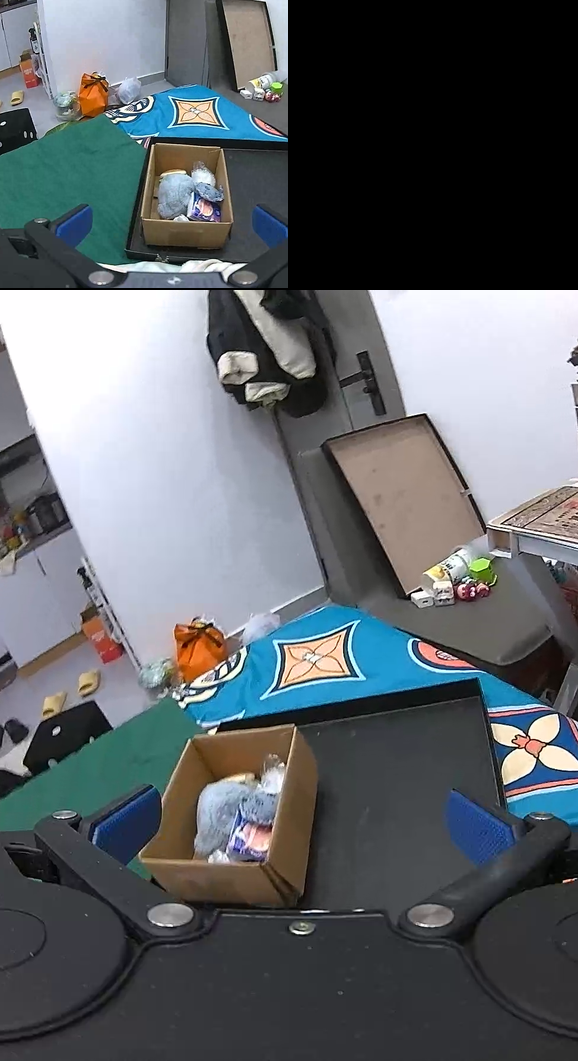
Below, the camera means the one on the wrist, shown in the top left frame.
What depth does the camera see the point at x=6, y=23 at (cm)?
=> I'd say 206.0 centimetres.
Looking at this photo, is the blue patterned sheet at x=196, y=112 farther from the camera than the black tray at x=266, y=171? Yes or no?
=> Yes.
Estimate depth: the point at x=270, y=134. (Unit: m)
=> Estimated at 0.683 metres.
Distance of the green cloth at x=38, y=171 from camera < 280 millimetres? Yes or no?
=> No.
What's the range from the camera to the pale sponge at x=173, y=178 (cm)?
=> 47.8 centimetres or so.
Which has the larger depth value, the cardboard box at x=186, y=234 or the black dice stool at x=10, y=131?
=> The black dice stool, I'd say.
